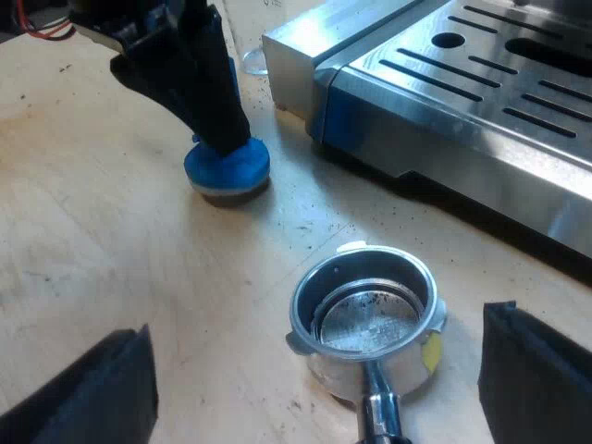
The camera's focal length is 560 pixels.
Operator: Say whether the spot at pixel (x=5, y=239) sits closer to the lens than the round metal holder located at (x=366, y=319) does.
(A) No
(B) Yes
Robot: (A)
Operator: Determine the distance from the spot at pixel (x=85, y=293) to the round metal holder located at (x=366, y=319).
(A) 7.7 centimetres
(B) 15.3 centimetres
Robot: (B)
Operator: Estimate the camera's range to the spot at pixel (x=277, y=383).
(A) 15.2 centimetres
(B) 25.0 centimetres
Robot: (B)
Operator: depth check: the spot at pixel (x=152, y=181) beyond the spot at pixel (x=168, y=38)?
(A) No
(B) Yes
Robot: (B)
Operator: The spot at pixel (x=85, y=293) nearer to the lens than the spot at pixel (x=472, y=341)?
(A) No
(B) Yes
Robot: (A)
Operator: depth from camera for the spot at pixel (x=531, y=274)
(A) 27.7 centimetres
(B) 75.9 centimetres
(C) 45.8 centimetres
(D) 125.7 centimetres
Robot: (A)
